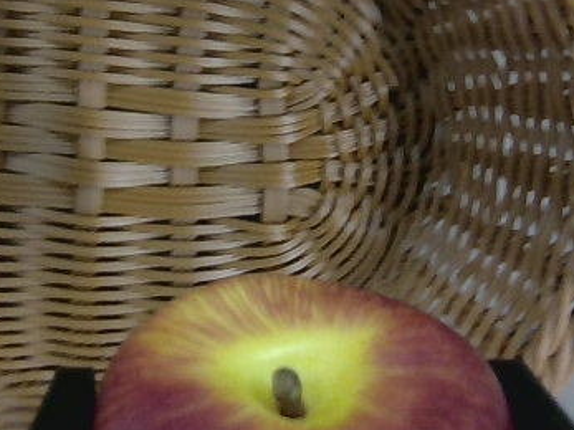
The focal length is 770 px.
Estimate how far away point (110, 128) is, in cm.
24.3
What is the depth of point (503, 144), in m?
0.23
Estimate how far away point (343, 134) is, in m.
0.26
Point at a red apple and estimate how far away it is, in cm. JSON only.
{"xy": [382, 414], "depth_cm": 12.4}
